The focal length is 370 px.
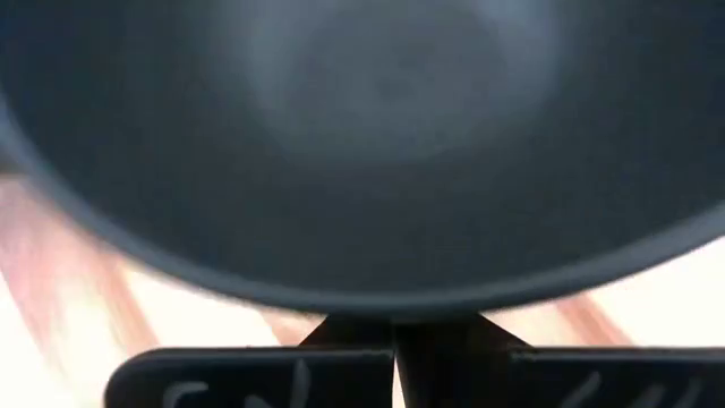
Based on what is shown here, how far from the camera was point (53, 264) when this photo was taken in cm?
16.5

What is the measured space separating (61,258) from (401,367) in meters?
0.165

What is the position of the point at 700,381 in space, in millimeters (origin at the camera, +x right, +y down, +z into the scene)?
(34, 18, 37)

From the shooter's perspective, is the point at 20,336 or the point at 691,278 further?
the point at 20,336

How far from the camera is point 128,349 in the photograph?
15.0 cm

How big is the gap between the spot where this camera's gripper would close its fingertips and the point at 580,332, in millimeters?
64

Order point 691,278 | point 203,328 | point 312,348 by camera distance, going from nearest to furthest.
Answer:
point 312,348 < point 691,278 < point 203,328

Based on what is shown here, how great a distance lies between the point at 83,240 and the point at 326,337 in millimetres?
158

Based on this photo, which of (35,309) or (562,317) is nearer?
(562,317)

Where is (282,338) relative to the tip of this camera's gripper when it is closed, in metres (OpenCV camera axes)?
(-0.040, 0.031, 0.029)

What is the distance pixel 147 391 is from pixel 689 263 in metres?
0.147

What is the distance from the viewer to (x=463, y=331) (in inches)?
2.48

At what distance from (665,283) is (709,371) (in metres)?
0.099

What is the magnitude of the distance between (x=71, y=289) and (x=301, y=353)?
176mm

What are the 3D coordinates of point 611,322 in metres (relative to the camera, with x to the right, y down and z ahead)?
(0.079, 0.036, 0.114)

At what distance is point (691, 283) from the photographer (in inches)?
4.41

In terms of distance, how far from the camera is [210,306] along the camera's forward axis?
146 mm

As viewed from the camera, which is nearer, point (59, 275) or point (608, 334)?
point (608, 334)

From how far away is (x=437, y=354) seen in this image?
6.3 cm

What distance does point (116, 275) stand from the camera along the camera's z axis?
0.516ft

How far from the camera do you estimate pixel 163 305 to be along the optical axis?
0.493ft

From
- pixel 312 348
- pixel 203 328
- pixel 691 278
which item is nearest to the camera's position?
pixel 312 348

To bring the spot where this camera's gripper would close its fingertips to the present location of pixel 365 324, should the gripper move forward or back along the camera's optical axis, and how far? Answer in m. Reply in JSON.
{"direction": "back", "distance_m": 0.044}

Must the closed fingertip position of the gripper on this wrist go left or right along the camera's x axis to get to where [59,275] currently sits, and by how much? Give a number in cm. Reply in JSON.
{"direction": "left", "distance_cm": 14.5}

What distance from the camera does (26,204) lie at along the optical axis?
174 mm

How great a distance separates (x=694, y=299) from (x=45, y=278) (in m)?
0.250

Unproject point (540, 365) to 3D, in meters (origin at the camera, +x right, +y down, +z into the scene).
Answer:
(0.018, 0.016, 0.036)
